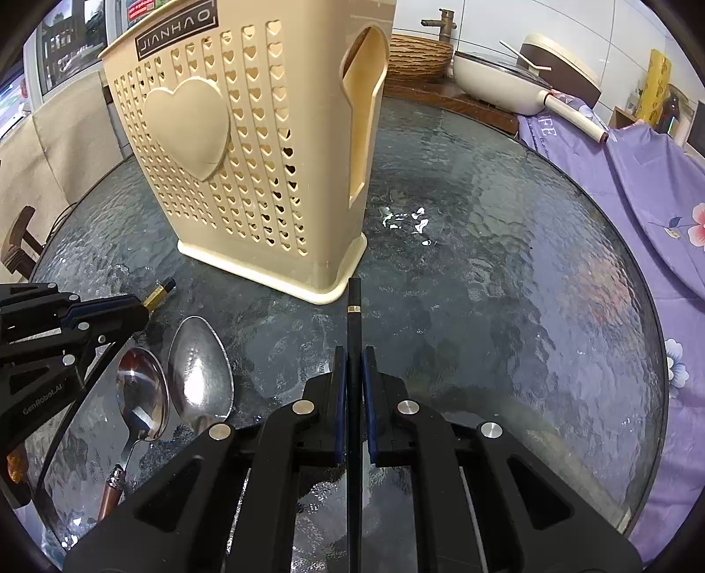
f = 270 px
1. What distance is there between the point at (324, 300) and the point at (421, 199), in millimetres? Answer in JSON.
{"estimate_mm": 133}
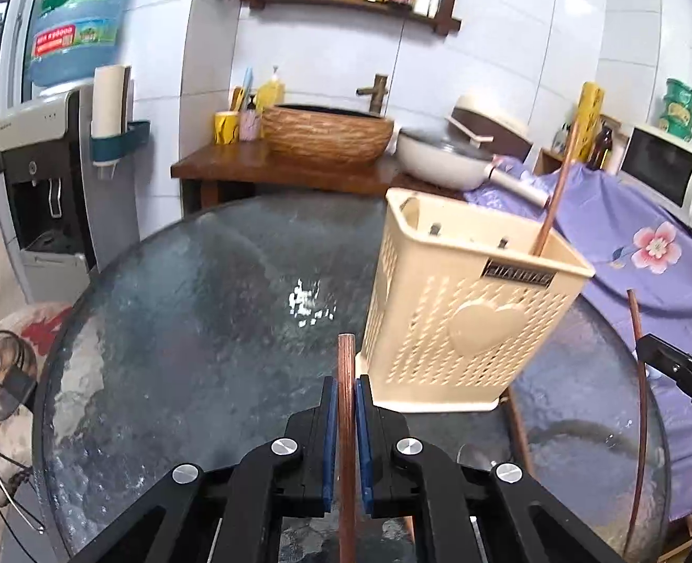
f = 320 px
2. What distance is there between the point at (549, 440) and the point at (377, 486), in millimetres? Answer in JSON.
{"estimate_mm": 269}
